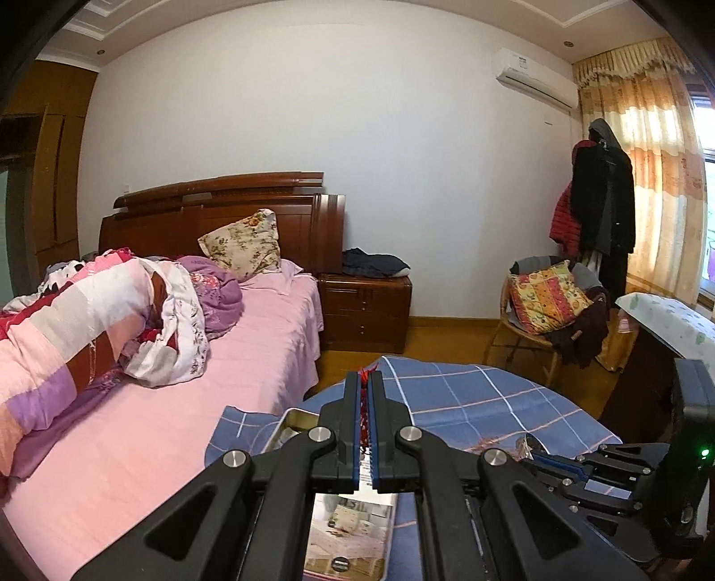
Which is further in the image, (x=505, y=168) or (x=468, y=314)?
(x=468, y=314)

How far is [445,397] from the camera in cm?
43.6

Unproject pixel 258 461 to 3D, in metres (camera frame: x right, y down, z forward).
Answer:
(-0.030, 0.045, 0.068)

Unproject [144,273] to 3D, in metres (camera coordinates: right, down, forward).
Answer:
(-0.669, -0.108, 0.655)

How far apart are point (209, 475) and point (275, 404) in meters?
0.66

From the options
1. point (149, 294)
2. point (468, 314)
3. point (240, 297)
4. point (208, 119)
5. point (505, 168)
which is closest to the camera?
point (149, 294)

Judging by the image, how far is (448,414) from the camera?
40.0 cm

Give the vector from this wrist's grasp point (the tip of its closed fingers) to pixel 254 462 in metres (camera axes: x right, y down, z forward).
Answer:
(-0.031, 0.010, -0.063)

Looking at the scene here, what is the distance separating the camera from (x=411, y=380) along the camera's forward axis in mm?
475

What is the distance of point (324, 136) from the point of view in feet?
5.14

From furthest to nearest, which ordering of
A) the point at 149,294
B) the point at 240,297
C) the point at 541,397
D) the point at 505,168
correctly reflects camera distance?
the point at 505,168 → the point at 240,297 → the point at 149,294 → the point at 541,397

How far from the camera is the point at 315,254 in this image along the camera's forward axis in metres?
1.60

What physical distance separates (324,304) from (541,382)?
140.2cm

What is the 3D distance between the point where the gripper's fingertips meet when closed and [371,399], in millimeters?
30

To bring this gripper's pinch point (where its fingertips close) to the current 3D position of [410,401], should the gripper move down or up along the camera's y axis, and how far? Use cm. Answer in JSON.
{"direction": "down", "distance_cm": 11.5}

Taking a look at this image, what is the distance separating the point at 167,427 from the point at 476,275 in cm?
208.4

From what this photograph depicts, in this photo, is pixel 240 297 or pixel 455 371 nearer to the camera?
pixel 455 371

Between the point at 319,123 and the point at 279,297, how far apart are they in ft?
4.03

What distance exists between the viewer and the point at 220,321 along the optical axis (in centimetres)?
88.1

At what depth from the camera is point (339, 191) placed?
5.607ft

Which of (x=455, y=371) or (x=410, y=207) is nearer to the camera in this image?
(x=455, y=371)

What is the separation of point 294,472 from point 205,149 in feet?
7.07

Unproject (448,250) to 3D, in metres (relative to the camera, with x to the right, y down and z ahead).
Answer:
(0.642, -0.422, 1.903)

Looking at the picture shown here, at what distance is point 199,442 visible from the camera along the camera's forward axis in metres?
0.46

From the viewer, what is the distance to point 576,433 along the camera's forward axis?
323 millimetres

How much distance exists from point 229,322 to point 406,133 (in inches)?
63.59

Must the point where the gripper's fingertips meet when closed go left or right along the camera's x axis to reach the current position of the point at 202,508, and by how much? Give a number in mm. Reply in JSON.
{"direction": "left", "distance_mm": 40}
